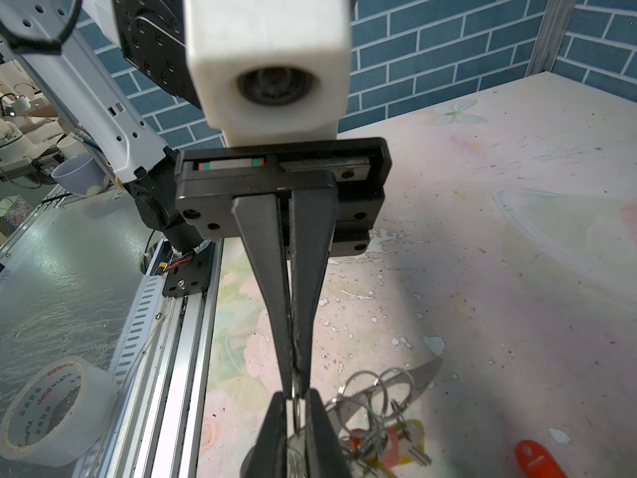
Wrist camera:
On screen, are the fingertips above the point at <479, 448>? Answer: yes
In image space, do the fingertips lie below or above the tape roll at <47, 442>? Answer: above
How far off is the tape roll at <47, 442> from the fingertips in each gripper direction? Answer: 234 mm left, 183 mm down and 94 mm forward
